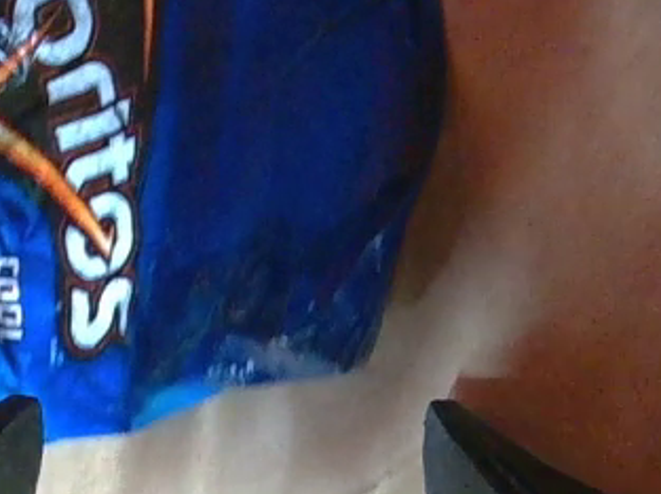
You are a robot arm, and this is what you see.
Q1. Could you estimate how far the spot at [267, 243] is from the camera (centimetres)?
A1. 18.3 cm

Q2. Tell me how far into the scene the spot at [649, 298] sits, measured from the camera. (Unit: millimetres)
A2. 170 mm

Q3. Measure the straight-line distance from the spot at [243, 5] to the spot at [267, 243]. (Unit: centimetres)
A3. 5.6 cm

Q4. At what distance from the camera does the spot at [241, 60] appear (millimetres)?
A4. 193 mm

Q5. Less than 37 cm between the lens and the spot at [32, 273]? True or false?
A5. True

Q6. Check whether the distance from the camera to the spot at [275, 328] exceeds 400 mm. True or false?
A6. False

